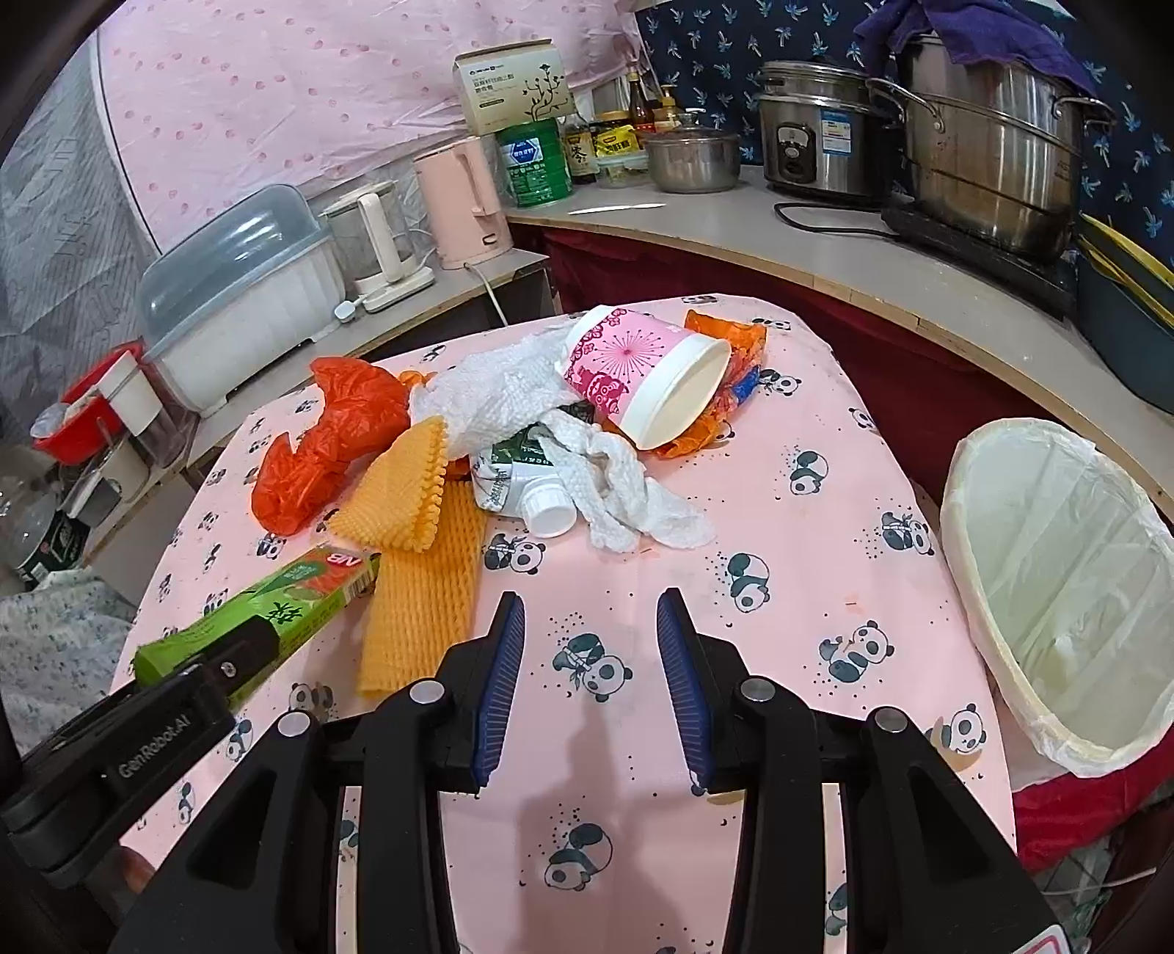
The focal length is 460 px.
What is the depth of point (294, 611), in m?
0.163
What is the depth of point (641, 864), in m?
0.132
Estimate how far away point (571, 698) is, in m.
0.188
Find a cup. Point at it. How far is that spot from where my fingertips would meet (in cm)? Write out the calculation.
Where the fingertips would meet: at (594, 619), depth ≈ 12.9 cm
Cup: at (646, 372), depth ≈ 23.9 cm
Ahead = object depth − fingertip depth = 23.9 − 12.9 = 11.0 cm
Right of the fingertips ≈ 2.9 cm
Down from the fingertips ≈ -10.2 cm
Total distance = √(ahead² + right² + down²) = √(11.0² + 2.9² + (-10.2)²) = 15.3 cm
